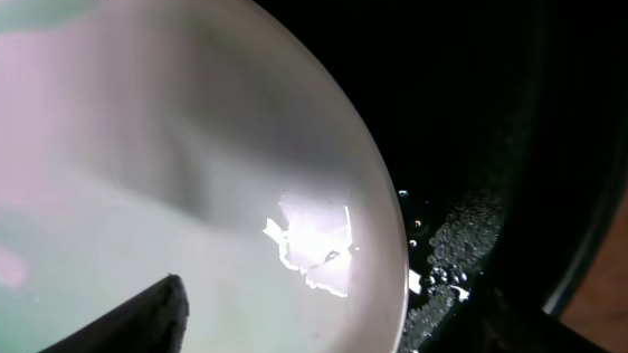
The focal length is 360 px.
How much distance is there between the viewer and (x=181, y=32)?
10.5 cm

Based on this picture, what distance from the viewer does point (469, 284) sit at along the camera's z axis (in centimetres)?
11.8

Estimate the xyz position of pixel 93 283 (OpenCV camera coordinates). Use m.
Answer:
(-0.085, 0.041, 0.141)

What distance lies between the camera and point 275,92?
0.106 meters

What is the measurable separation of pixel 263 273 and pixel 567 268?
0.333ft

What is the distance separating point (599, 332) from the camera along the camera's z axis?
0.125m

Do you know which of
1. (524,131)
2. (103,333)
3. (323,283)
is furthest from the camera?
(323,283)

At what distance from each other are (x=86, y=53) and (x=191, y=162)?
4.6cm

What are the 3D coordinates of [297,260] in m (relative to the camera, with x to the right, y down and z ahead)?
(-0.005, 0.029, 0.126)

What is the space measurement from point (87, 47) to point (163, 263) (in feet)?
0.250

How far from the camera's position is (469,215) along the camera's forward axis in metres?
0.112

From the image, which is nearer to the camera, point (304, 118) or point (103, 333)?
point (103, 333)

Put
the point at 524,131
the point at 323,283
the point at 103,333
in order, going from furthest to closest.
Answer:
the point at 323,283 → the point at 524,131 → the point at 103,333

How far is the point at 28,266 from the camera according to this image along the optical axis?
0.465 feet

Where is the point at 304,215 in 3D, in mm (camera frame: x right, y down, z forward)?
(-3, 13, 120)

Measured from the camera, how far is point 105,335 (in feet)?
0.211

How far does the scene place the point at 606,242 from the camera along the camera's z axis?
0.114m

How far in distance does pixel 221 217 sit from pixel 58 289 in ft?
0.254

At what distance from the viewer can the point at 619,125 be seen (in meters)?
0.102

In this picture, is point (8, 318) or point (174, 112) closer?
point (174, 112)

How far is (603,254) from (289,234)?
0.103 metres

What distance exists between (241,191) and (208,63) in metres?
0.042
